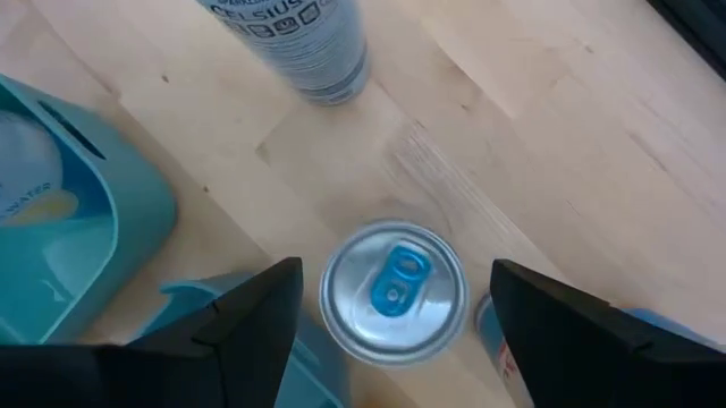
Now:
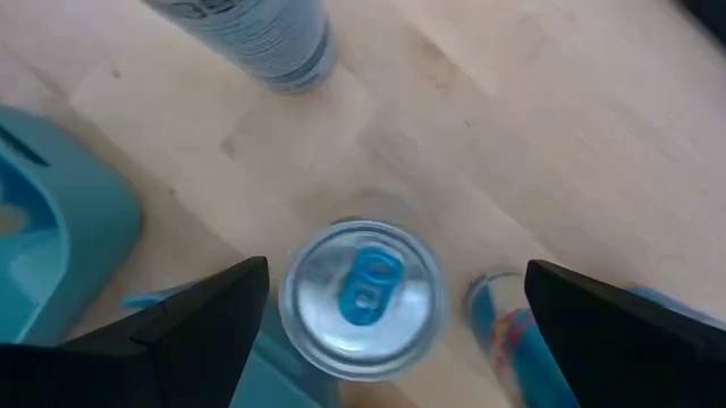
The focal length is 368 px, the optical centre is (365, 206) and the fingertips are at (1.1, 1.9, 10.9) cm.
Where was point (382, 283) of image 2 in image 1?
[411, 279]
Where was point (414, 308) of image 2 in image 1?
[439, 304]
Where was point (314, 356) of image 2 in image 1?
[347, 344]
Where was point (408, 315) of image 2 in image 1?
[433, 310]
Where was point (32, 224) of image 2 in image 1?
[78, 212]
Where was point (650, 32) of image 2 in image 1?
[665, 69]
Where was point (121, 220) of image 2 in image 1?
[160, 212]
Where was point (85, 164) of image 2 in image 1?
[131, 160]
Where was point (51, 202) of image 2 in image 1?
[107, 191]
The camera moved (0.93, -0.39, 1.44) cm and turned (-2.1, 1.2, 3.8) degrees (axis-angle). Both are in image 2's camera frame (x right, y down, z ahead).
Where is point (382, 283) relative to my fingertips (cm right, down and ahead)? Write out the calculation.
Match in image 1: (411, 279)
Lens distortion: small
Corrected for the turn = (411, 279) rotated by (2.1, -1.2, -3.8) degrees = (407, 262)
Parallax in x = 407 - 382 = 25 px
Pixels from centre = 407 - 365 = 42 px
Depth = (focal length * move right - pixels from centre * move ahead) / parallax = (368 * 0.93 - 42 * 1.44) / 25 = (342.24 - 60.48) / 25 = 281.76 / 25 = 11.3 cm
Right of the camera = (x - centre x) * depth / focal length = (382 - 365) * 11.3 / 368 = 0.5 cm
Down from the camera = (y - centre y) * depth / focal length = (283 - 206) * 11.3 / 368 = 2.4 cm
From the fingertips = (right, down, depth) - fingertips = (0.5, 2.4, 11.3) - (1.1, 1.9, 10.9) = (-0.6, 0.5, 0.4) cm
Would the fingertips close on that exact spot? yes
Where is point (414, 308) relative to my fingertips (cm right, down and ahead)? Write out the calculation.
Match in image 1: (439, 304)
Lens distortion: small
Corrected for the turn = (439, 304) rotated by (2.1, -1.2, -3.8) degrees = (436, 285)
Parallax in y = 285 - 308 = -23 px
Pixels from centre = 285 - 206 = 79 px
Depth = (focal length * move down - pixels from centre * move ahead) / parallax = (368 * (-0.39) - 79 * 1.44) / (-23) = (-143.52 - 113.76) / (-23) = -257.28 / (-23) = 11.2 cm
Right of the camera = (x - centre x) * depth / focal length = (414 - 365) * 11.2 / 368 = 1.5 cm
Down from the camera = (y - centre y) * depth / focal length = (308 - 206) * 11.2 / 368 = 3.1 cm
From the fingertips = (right, down, depth) - fingertips = (1.5, 3.1, 11.2) - (1.1, 1.9, 10.9) = (0.4, 1.2, 0.3) cm
Would the fingertips close on that exact spot? maybe
